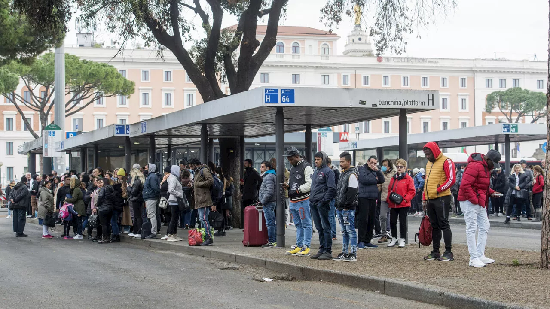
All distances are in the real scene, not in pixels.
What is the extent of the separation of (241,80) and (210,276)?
30.5 feet

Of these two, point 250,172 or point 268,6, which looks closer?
point 250,172

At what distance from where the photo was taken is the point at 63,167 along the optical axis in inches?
1180

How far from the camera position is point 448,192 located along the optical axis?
10.2 meters

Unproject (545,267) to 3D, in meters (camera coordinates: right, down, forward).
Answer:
(3.68, 1.54, 9.14)

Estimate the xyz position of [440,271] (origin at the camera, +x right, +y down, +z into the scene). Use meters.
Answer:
(2.19, 1.56, 8.88)

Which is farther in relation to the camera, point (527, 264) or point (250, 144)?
point (250, 144)

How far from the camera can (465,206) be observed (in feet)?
31.1

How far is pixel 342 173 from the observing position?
1034 centimetres

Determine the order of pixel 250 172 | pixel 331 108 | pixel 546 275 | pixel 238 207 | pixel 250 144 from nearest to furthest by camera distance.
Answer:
pixel 546 275, pixel 331 108, pixel 250 172, pixel 238 207, pixel 250 144

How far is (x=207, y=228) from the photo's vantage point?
13.5 metres

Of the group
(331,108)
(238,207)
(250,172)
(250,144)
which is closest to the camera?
(331,108)

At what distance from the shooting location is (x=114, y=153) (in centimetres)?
2802

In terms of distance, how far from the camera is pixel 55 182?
837 inches

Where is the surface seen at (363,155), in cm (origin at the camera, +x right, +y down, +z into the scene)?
(453, 6, 3444)

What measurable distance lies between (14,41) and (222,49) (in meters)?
6.96

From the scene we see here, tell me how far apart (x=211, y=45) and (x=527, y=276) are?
1173 cm

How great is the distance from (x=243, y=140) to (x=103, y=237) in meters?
5.20

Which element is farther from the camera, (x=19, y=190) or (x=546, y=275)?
(x=19, y=190)

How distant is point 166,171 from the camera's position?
14500 mm

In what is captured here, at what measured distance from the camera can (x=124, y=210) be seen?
16453 millimetres

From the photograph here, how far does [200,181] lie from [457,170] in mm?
12025

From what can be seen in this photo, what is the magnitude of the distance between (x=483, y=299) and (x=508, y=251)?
503 centimetres
